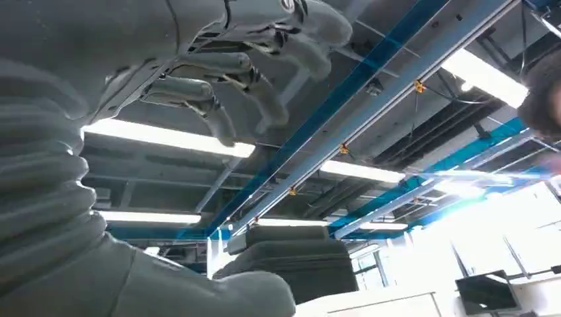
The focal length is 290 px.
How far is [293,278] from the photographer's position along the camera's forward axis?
44.1 centimetres

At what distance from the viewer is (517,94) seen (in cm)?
229.4
